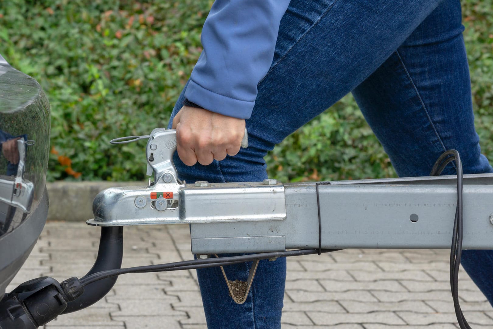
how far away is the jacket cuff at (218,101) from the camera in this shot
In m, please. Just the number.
1.364
